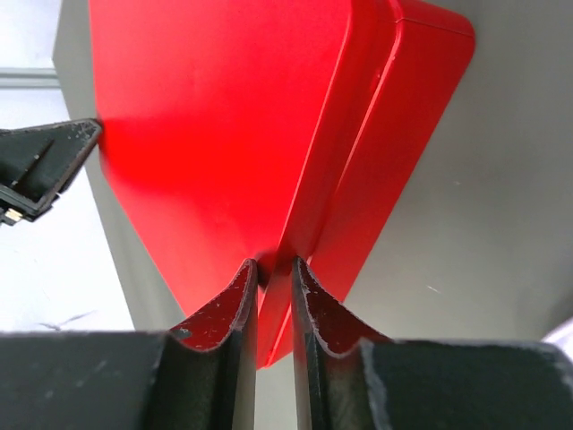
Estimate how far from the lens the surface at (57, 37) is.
58.5 centimeters.
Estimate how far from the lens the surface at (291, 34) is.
10.6 centimeters.
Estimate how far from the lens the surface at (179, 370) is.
3.8 centimeters.
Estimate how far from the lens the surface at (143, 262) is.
51.9 centimeters.
